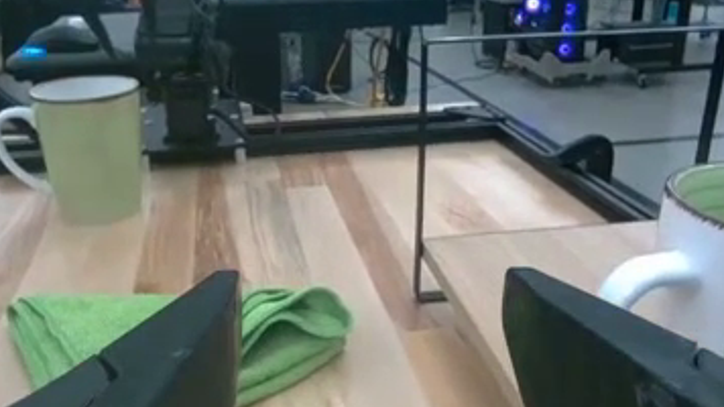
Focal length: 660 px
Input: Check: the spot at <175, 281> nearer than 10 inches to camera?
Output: no
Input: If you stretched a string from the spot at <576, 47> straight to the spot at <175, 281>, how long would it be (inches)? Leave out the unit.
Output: 167.6
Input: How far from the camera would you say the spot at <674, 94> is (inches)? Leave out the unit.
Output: 165.0
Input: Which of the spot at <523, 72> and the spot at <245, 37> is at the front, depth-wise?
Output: spot at <245, 37>
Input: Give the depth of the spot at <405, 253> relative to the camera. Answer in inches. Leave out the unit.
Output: 21.2
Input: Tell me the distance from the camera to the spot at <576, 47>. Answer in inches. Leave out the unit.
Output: 170.2
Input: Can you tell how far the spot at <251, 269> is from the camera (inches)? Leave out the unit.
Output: 20.1
